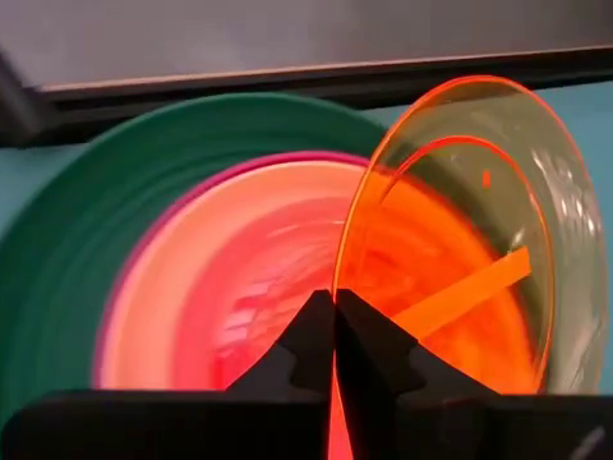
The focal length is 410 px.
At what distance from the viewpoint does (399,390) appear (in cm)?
5.9

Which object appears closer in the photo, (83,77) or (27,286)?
(27,286)

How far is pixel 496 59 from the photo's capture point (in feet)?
1.044

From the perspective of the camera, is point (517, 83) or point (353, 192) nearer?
point (353, 192)

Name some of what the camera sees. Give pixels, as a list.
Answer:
- translucent orange plate (455,256)

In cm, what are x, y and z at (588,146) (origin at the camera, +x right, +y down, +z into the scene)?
(21.6, -6.4, 32.3)

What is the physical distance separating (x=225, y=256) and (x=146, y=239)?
35mm

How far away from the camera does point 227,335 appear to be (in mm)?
175

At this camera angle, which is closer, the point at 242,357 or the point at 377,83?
the point at 242,357

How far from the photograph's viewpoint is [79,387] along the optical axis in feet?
0.567

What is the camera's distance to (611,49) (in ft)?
1.192

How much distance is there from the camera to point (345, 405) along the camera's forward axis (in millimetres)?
88

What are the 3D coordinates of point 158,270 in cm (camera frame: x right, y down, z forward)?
(-6.2, 1.7, 17.2)

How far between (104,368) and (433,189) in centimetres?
13.8

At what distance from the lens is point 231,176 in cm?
19.3

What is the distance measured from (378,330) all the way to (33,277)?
161 millimetres

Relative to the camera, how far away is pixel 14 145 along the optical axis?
18.6 cm

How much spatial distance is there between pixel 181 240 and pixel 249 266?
0.106 ft
